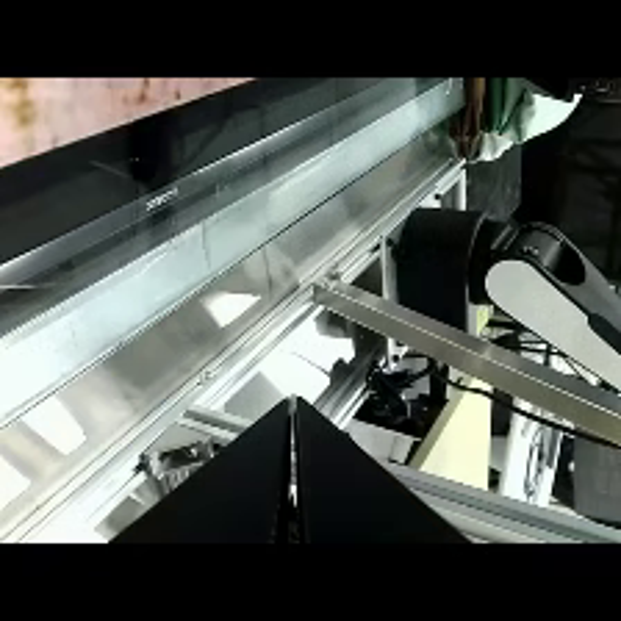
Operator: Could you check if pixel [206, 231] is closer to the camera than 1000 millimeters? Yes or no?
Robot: yes
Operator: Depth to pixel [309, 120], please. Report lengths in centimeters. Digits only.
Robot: 52.5
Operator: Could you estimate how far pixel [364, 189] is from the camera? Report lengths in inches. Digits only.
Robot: 24.4
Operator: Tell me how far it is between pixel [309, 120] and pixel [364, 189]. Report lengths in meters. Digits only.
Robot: 0.115
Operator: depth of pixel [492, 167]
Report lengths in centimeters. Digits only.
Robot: 96.3
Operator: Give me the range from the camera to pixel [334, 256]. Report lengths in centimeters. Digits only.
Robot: 57.6
